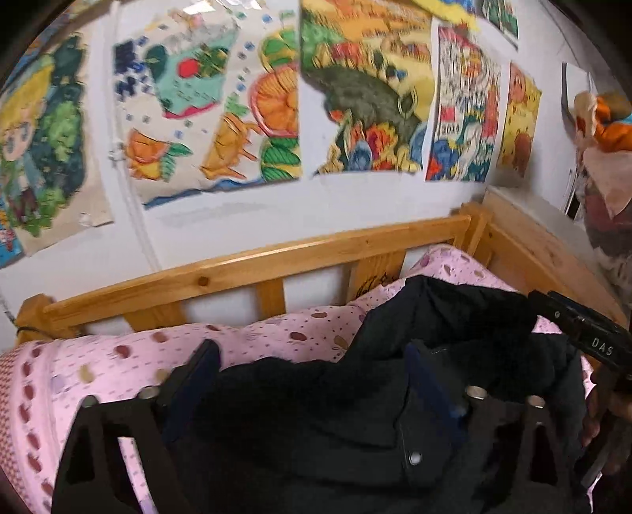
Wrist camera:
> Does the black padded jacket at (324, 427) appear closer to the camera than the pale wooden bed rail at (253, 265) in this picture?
Yes.
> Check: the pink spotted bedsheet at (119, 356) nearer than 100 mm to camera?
No.
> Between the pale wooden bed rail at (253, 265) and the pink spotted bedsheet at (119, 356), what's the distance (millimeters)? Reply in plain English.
A string stretched from the pale wooden bed rail at (253, 265) to the pink spotted bedsheet at (119, 356) would measure 236 mm.
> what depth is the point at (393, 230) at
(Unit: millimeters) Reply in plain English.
In this image, the depth of the point at (393, 230) is roughly 418 mm.
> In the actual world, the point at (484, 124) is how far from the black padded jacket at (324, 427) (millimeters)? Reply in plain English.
The distance separating the point at (484, 124) and the black padded jacket at (324, 427) is roughly 677 mm.
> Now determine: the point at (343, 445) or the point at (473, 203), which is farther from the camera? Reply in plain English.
Depth comparison of the point at (343, 445) and the point at (473, 203): the farther is the point at (473, 203).
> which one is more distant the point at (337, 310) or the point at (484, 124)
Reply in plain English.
Of the point at (337, 310) and the point at (484, 124), the more distant from the viewpoint is the point at (484, 124).
